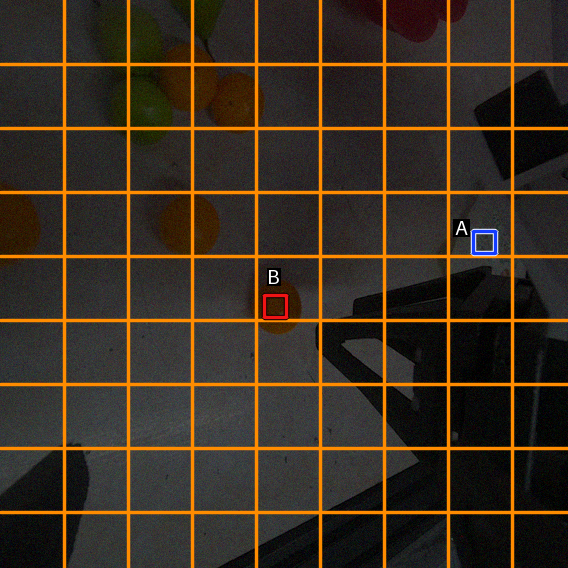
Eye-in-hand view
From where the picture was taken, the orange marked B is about 23.6 centimetres away.
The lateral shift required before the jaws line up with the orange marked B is 1.3 centimetres to the right.
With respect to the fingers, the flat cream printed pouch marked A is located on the right.
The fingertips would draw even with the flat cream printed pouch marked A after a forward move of 31.8 centimetres.
